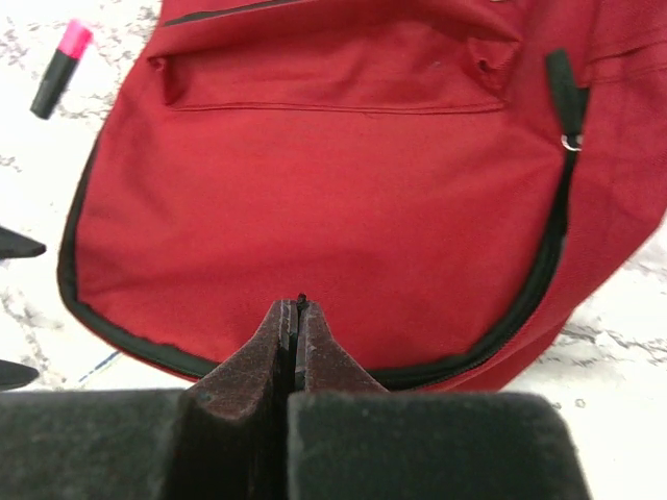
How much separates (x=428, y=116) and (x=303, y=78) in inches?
3.04

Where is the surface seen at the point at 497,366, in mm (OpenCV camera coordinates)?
(82, 59, 230)

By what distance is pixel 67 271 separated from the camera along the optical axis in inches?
10.60

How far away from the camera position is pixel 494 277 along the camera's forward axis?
0.220 meters

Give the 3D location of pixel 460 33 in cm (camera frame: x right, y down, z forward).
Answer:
(6.2, -10.7, 22.5)

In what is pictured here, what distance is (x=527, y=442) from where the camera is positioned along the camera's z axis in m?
0.032

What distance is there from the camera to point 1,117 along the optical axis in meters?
0.500

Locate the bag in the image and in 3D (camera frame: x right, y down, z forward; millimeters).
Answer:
[342, 188], at (5, -34, 252)

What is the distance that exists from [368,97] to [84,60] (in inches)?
14.10

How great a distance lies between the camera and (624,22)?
8.58 inches

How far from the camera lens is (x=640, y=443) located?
0.238m

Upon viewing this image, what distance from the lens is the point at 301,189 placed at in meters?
0.260

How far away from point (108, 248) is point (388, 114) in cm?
18.6

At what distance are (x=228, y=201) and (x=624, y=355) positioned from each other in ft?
0.777

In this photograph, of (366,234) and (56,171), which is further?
(56,171)

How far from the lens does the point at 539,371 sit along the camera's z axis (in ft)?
0.852

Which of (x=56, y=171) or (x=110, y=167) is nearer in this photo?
(x=110, y=167)
